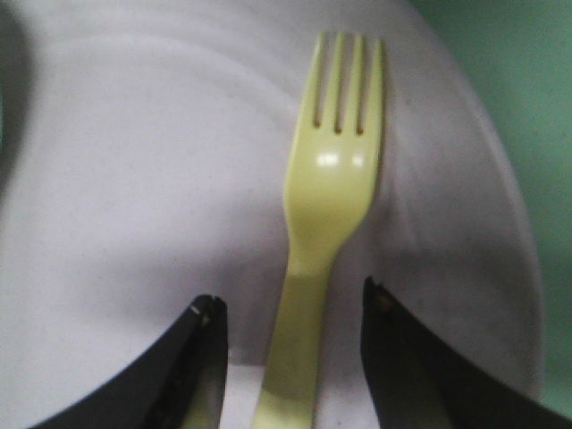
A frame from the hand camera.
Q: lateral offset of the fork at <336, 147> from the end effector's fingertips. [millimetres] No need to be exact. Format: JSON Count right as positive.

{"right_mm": 12}

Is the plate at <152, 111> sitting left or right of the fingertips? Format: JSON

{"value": "left"}

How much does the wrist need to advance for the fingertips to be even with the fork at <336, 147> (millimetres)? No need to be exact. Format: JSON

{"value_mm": 21}

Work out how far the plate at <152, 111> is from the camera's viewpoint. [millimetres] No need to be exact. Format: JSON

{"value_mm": 135}

